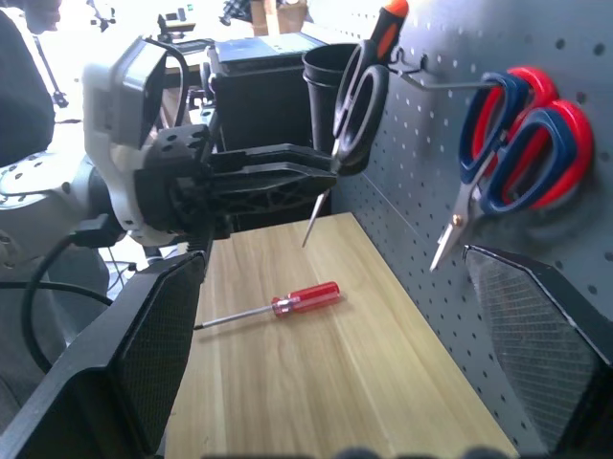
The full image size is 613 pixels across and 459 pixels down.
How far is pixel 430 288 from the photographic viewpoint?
41.9 cm

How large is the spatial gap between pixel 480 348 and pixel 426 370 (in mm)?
68

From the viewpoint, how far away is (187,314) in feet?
0.294

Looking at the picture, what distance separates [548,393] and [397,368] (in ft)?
1.147

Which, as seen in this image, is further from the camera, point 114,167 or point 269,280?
point 269,280

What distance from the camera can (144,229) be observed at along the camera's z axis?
0.223m

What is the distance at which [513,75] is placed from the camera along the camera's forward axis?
228 mm

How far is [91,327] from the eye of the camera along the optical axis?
0.067 metres

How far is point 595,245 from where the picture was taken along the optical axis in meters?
0.202

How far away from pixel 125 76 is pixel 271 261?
0.424 metres

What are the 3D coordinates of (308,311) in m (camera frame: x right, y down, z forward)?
(0.009, 0.105, 0.476)

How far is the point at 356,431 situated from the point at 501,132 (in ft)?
0.921

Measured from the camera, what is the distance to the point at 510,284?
0.273 ft

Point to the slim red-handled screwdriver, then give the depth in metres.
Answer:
(288, 302), 0.476 metres

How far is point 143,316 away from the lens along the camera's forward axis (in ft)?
0.227

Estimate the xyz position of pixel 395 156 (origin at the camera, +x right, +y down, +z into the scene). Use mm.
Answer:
(109, -85, 442)

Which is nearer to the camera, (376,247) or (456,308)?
(456,308)

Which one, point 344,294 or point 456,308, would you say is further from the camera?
point 344,294
